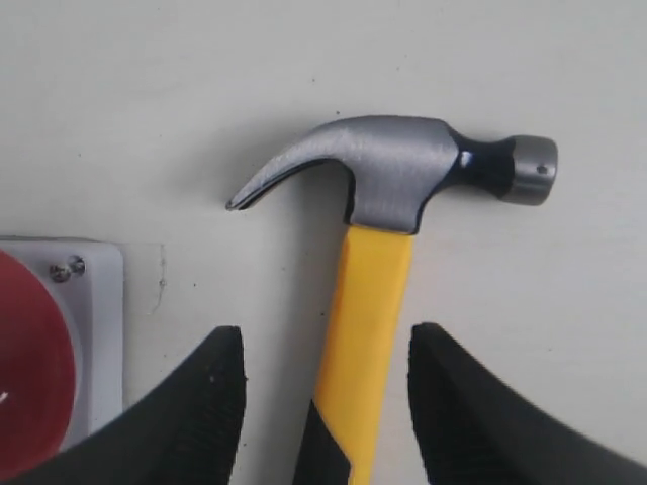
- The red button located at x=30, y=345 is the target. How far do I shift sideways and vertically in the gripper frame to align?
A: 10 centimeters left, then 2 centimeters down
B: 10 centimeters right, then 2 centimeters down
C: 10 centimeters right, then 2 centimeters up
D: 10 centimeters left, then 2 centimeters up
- A
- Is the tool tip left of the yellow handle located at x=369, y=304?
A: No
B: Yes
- B
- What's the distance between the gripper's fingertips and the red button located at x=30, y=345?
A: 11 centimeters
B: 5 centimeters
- A
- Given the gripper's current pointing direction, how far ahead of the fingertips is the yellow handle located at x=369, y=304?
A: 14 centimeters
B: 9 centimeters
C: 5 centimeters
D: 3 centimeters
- C
